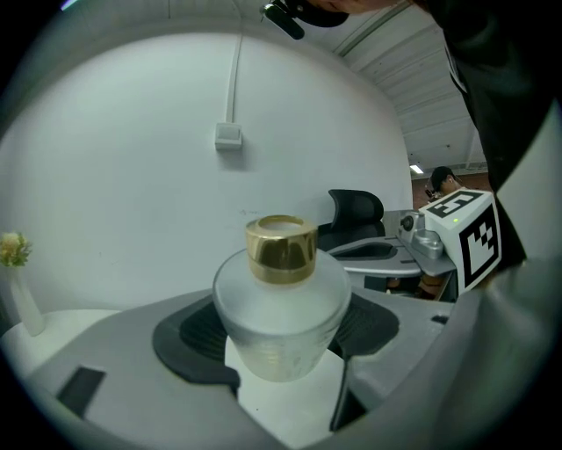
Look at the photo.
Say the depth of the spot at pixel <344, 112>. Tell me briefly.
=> Approximately 62.9 cm.
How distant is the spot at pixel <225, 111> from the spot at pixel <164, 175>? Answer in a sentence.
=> I get 32.3 cm.
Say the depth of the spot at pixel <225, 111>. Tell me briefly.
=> Approximately 39.2 cm.
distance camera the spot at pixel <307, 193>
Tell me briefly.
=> About 53.2 cm from the camera.
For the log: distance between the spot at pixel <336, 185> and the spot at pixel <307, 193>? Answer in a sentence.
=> That's roughly 17.8 cm.
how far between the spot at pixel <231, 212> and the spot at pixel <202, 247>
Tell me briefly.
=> About 15.1 cm.
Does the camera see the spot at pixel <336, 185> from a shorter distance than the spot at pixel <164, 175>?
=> No
